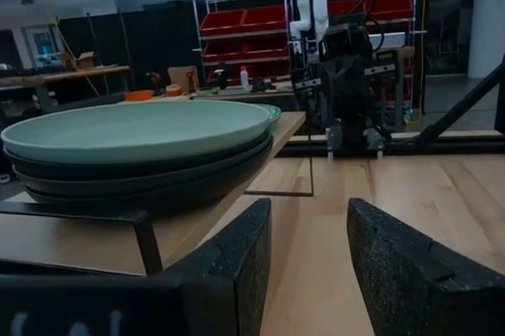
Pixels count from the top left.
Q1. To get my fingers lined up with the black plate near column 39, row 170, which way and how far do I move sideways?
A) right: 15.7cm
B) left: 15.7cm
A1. B) left: 15.7cm

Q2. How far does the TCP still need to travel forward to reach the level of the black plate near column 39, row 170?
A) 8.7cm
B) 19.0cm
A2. A) 8.7cm

